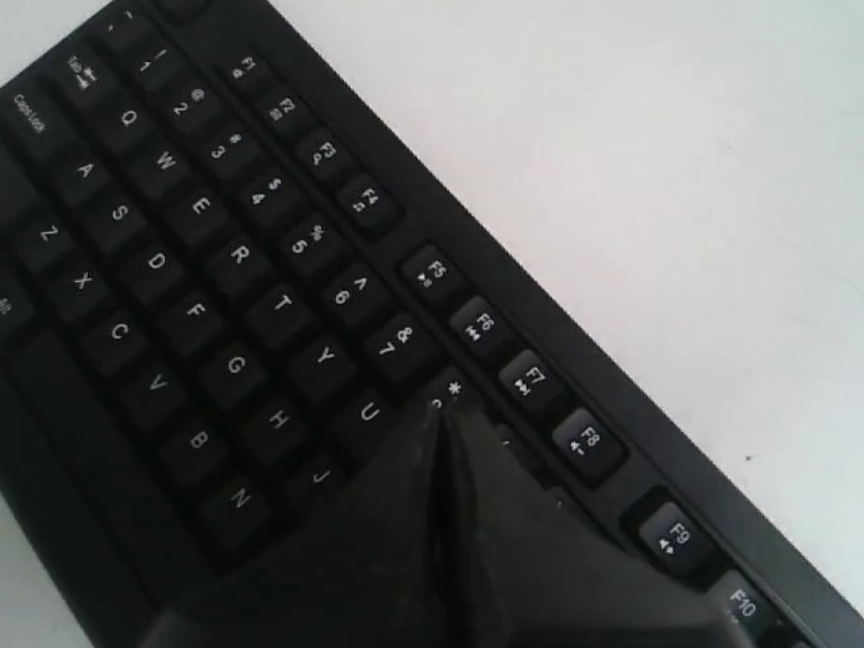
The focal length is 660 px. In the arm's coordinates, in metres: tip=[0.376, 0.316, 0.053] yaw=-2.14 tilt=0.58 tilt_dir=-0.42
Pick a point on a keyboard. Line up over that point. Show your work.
Keyboard: at (240, 276)
Spot straight below the gripper: (451, 472)
Offset right in the picture ~ -0.057 m
Offset up in the picture ~ 0.050 m
Picture right, in the arm's axes = (cos(yaw), sin(yaw)) = (cos(-2.14), sin(-2.14)) = (-0.539, -0.842)
Picture up, in the arm's axes = (-sin(yaw), cos(yaw)) = (0.842, -0.539)
Move = offset right * picture right + offset up * picture up = -0.057 * (-0.539, -0.842) + 0.050 * (0.842, -0.539) = (0.073, 0.021) m
Goal = tip + move = (0.376, 0.316) + (0.073, 0.021) = (0.449, 0.337) m
Length of the move = sqrt(0.073**2 + 0.021**2) = 0.076 m
Lined up before moving (within 0.02 m)? 0.076 >= 0.02, so no
